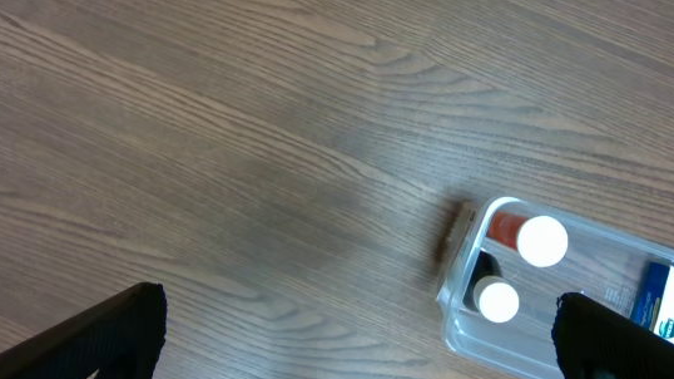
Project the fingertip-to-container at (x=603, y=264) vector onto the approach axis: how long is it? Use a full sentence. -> The axial distance from the jaws to the container at (x=603, y=264) is 0.260 meters.
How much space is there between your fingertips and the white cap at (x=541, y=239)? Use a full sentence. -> Measured from the fingertips, the white cap at (x=541, y=239) is 0.221 meters away.
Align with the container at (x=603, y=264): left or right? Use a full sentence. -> With respect to the fingers, the container at (x=603, y=264) is located on the right.
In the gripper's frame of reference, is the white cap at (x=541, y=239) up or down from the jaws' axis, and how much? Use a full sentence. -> In gripper coordinates, the vertical correction needed to align with the white cap at (x=541, y=239) is 0.096 meters down.
